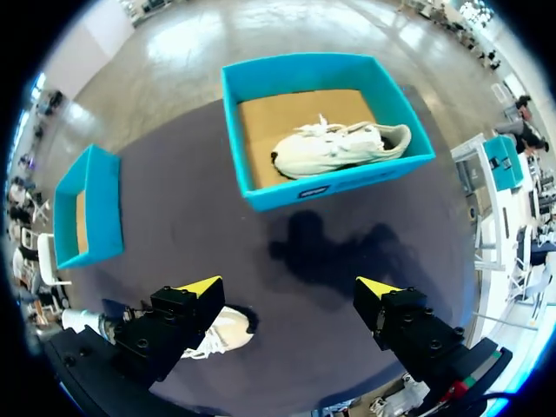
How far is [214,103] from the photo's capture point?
406mm

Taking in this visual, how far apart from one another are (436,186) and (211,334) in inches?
26.49

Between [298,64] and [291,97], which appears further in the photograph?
[291,97]

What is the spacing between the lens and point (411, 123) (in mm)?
297

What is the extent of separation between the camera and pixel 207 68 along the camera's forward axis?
1321 mm

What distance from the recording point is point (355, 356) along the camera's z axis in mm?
347

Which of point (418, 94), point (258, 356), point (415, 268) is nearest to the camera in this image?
point (258, 356)

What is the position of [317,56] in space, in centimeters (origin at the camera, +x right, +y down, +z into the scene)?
(6.1, -35.1, 29.4)

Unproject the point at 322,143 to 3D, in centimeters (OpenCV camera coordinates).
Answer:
(5.8, -12.6, 30.9)

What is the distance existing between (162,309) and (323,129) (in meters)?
0.335

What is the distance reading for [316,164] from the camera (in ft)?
1.070

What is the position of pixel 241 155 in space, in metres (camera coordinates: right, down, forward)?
(-0.078, -0.092, 0.274)

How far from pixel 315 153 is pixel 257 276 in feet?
0.889

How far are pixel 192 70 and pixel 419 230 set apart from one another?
231.3cm

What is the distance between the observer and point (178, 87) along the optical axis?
128.1 centimetres

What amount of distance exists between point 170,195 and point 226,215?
15.8 cm

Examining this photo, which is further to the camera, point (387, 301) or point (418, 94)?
point (418, 94)

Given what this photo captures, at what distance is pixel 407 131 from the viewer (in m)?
0.282

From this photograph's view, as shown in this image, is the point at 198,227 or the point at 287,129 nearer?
the point at 198,227

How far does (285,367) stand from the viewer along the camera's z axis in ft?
1.105

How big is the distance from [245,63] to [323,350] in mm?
669

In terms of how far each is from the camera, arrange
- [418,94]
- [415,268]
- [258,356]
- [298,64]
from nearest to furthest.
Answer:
[298,64]
[258,356]
[415,268]
[418,94]

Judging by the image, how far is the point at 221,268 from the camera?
360 millimetres
